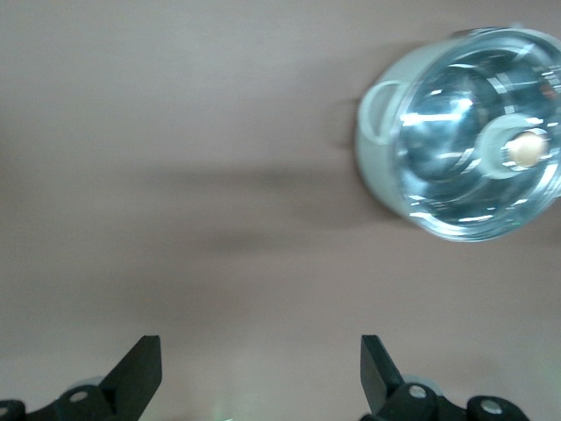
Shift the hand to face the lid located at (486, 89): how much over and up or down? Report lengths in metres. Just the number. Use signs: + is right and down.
(+0.27, -0.20)
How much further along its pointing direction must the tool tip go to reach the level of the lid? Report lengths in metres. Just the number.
0.29
